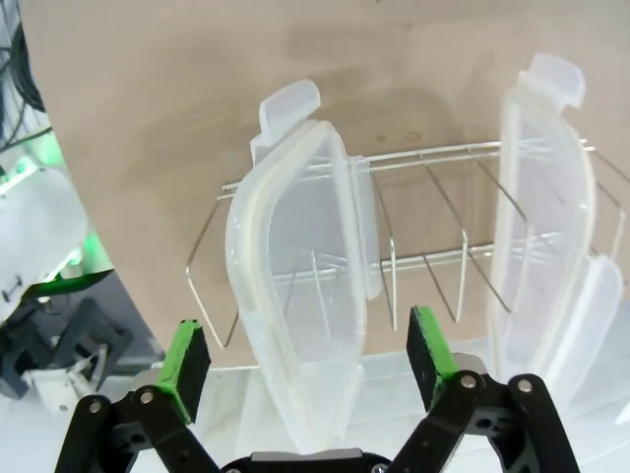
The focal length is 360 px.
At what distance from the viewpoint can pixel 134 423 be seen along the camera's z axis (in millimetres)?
84

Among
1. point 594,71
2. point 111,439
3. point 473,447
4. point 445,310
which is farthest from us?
point 473,447

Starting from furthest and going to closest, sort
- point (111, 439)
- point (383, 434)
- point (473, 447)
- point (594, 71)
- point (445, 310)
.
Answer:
1. point (383, 434)
2. point (473, 447)
3. point (445, 310)
4. point (594, 71)
5. point (111, 439)

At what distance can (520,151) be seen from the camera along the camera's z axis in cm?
19.4

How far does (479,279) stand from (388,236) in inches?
4.04

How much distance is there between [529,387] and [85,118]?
1.061 ft

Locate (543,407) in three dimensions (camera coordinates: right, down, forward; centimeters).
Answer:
(6.3, 4.5, 7.8)

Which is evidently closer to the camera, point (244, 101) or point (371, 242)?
point (244, 101)

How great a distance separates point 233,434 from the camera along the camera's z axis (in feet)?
3.979

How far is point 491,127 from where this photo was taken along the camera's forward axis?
23.4 centimetres

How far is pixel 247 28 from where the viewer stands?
0.676ft

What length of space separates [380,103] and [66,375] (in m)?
1.775

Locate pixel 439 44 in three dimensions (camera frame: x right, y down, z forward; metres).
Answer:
(0.083, -0.133, 0.207)

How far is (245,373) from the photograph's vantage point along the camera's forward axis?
4.861 ft

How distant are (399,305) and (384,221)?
92 mm

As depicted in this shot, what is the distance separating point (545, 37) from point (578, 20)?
3.9cm

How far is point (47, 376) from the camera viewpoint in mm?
1330

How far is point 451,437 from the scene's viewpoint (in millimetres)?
73

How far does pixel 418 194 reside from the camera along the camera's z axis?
0.265 meters

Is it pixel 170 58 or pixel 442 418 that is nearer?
pixel 442 418

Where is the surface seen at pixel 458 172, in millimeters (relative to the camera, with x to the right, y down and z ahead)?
(108, -53, 255)

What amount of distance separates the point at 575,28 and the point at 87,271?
2.179 feet

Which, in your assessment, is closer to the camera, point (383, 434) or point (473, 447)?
point (473, 447)
